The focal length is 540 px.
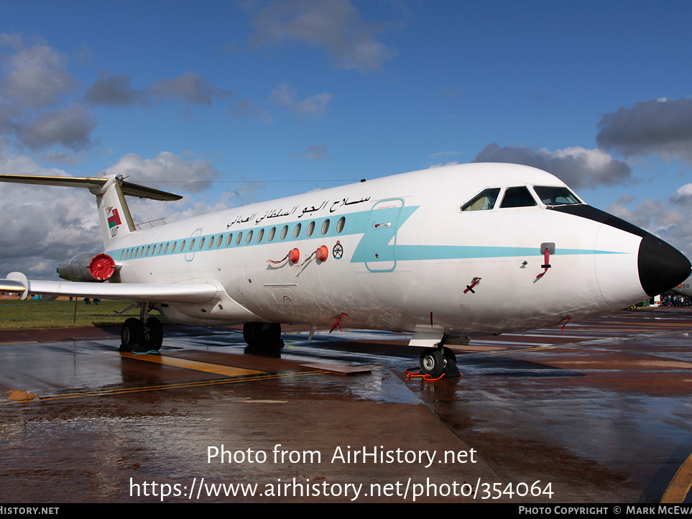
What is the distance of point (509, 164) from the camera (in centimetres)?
974

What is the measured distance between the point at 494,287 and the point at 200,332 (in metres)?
19.5

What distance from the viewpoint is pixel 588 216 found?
27.4 ft

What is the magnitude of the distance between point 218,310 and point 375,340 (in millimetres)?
7548

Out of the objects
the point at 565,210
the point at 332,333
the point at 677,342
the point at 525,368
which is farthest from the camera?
the point at 332,333

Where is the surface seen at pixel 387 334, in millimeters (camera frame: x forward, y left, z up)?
(23938, -1835, -3312)

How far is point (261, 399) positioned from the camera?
29.0 ft

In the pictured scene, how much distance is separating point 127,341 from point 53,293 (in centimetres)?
339

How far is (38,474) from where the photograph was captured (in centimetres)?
510

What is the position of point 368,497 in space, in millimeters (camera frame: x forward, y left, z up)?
(4541, -192, -1987)

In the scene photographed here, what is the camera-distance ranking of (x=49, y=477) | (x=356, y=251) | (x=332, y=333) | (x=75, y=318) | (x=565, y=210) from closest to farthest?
(x=49, y=477) < (x=565, y=210) < (x=356, y=251) < (x=332, y=333) < (x=75, y=318)

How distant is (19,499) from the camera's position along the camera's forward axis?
441 cm

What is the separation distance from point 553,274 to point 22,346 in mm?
17332

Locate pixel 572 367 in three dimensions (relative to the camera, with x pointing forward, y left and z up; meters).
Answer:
(13.05, -5.42, -2.59)

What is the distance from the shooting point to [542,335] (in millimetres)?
24233

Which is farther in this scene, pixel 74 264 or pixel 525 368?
pixel 74 264

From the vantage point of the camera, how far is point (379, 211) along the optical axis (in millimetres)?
10326

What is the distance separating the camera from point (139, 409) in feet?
26.6

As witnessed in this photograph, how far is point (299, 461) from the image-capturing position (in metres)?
5.48

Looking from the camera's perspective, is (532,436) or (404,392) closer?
(532,436)

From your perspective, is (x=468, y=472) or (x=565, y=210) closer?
(x=468, y=472)

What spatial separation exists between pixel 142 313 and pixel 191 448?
11705mm

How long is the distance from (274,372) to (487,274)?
18.5 ft
